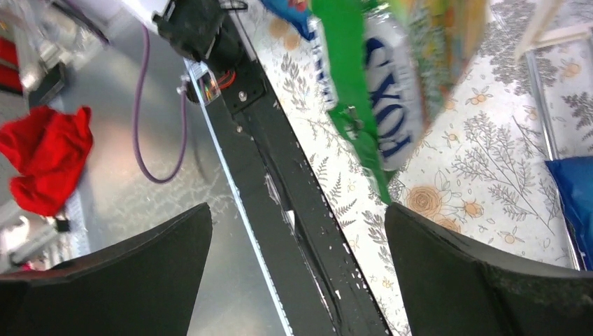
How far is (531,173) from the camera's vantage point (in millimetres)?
337

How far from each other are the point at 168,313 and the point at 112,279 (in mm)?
36

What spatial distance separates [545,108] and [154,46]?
65.9cm

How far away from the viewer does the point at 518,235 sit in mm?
332

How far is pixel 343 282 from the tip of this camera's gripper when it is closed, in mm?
279

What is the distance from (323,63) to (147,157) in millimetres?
519

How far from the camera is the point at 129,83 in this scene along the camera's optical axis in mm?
616

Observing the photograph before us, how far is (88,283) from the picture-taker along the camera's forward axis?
6.3 centimetres

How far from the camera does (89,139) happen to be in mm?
619

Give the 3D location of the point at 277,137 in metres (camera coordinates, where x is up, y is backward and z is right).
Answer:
(0.052, -0.464, -0.033)

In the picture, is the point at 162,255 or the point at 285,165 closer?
the point at 162,255

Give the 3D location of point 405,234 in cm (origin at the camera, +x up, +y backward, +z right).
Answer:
(-2.5, -12.0, 4.2)

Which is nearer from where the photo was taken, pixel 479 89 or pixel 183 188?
pixel 479 89

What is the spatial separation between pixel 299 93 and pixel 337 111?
0.338 m

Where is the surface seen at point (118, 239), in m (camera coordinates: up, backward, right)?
(-0.125, -0.552, -0.333)

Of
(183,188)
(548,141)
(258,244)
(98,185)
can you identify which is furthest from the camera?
(98,185)

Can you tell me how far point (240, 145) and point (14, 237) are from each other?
22.35 inches

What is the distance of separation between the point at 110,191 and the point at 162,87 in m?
0.224

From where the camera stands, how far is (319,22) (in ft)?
0.379

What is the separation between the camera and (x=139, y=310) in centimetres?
8.3

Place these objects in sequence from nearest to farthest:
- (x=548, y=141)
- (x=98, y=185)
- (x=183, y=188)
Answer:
(x=548, y=141) < (x=183, y=188) < (x=98, y=185)

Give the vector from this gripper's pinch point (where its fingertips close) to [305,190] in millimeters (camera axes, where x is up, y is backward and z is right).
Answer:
(-8, -284, 9)

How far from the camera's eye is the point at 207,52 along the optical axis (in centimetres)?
42.9

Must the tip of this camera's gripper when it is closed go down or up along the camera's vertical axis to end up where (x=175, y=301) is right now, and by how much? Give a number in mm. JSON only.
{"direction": "down", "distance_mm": 27}

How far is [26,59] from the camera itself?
78.7 cm

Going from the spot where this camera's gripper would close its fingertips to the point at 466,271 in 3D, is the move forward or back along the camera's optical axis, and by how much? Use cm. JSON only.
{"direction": "back", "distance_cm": 7.3}

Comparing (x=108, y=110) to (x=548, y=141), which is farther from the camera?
(x=108, y=110)
